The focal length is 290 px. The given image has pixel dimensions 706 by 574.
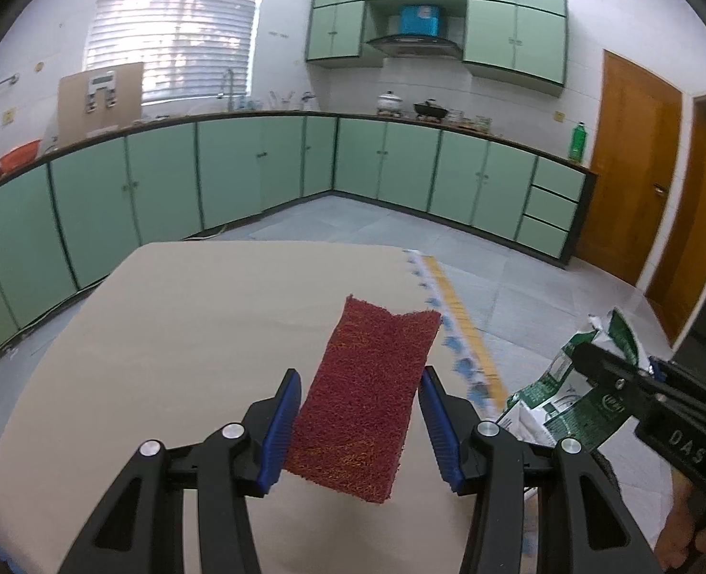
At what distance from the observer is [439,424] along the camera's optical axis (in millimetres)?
82

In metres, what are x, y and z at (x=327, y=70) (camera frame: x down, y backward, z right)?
(-2.308, -2.483, -0.282)

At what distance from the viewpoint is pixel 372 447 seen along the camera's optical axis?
0.299 ft

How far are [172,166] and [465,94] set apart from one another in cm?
231.3

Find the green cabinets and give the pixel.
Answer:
(263, 169)

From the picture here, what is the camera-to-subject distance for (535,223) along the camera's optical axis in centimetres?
175.0

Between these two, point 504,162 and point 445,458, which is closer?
point 445,458

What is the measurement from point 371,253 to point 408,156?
6.290 feet

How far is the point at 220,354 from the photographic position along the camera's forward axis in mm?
265

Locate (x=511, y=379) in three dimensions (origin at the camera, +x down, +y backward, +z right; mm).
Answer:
(324, -893, 560)

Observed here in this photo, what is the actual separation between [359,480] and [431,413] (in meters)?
0.04

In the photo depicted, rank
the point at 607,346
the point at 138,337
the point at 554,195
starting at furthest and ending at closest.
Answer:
the point at 554,195
the point at 138,337
the point at 607,346

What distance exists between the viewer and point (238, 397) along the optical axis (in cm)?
22.6

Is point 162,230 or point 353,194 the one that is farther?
point 353,194

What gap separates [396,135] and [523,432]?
2.32m

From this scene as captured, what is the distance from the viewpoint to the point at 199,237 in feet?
5.29

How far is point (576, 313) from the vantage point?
1274 mm

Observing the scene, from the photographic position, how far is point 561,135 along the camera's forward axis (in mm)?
1713

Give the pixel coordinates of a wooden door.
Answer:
(632, 164)
